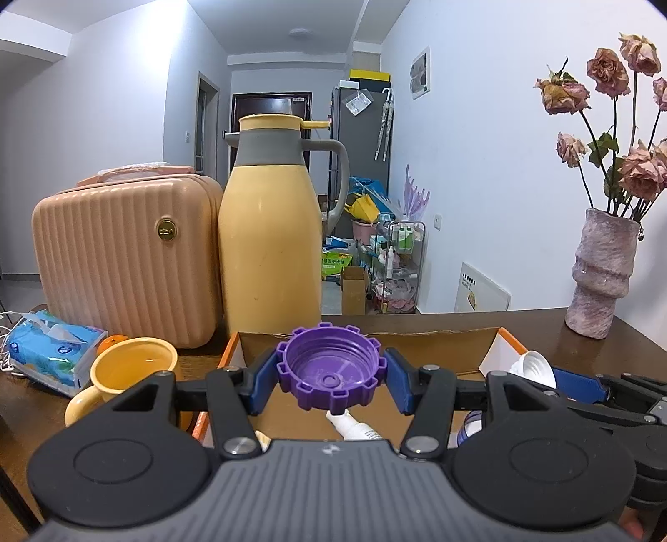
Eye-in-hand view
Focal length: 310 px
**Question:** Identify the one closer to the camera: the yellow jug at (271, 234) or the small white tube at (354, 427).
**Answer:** The small white tube.

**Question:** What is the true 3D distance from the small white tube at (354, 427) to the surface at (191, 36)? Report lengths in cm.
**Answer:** 346.4 centimeters.

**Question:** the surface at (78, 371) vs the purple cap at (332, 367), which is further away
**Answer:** The surface at (78, 371).

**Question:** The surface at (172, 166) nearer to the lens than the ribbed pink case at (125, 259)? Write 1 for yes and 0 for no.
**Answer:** 0

